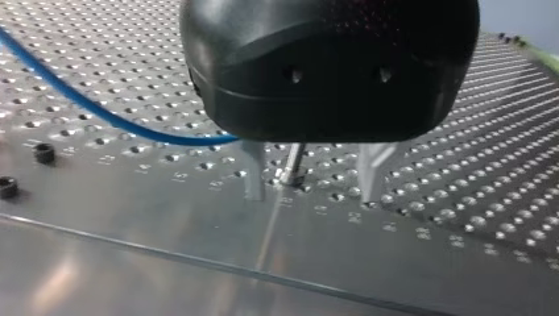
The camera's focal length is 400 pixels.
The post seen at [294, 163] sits 23 centimetres from the camera.
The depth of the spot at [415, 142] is 32 centimetres.
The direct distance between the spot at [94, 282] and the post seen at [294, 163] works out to 12 centimetres.
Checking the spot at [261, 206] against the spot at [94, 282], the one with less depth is the spot at [94, 282].
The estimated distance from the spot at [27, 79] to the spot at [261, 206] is 19 centimetres.
